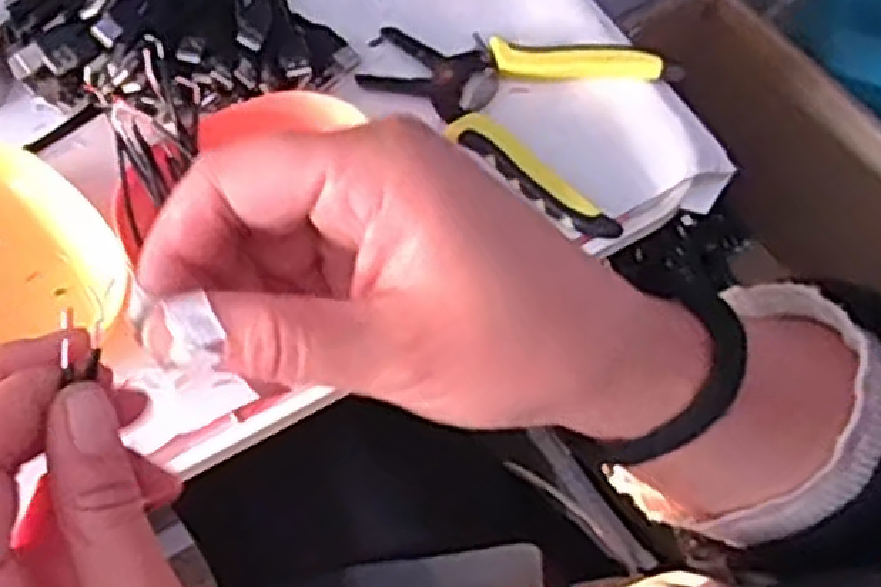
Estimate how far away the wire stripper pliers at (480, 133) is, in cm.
51.8
